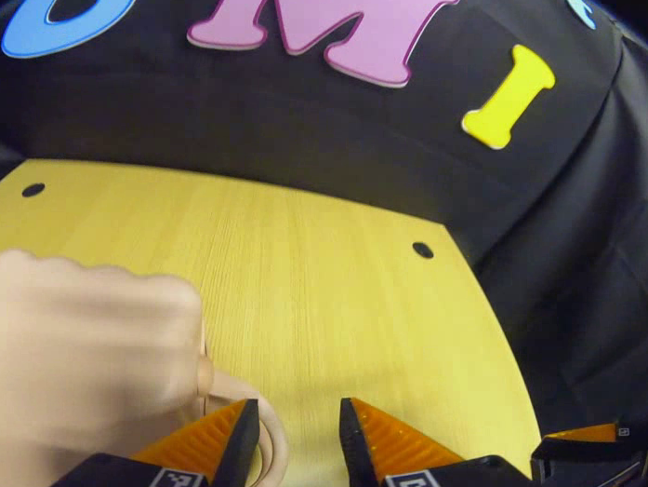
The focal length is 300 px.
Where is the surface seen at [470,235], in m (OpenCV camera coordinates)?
(0.426, -0.035, 0.791)

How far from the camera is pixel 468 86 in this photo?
44.3 cm

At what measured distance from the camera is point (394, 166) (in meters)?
0.586

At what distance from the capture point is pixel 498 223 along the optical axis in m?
0.764

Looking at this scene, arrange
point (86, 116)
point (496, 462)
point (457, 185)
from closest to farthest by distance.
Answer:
point (496, 462)
point (86, 116)
point (457, 185)

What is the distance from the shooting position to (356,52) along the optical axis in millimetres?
386

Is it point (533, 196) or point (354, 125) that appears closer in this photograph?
point (354, 125)

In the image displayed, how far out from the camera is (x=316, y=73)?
418mm

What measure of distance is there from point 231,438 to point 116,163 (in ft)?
2.037

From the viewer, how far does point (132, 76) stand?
347 millimetres

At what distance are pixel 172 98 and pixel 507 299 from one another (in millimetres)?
1120

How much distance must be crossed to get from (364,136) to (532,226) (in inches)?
25.46

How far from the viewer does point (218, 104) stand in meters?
0.434

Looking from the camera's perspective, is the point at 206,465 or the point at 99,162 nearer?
the point at 206,465

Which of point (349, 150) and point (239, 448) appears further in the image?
point (349, 150)

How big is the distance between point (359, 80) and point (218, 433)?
21.02 inches

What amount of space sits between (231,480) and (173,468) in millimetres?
21

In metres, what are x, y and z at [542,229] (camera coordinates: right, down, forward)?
(0.688, -0.069, 0.754)

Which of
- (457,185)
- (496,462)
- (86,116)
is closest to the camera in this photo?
(496,462)

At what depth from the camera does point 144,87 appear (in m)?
0.372

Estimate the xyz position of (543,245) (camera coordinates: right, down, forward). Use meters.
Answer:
(0.701, -0.013, 0.762)

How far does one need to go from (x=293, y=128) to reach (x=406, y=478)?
1.802 feet

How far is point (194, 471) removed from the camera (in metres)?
0.061
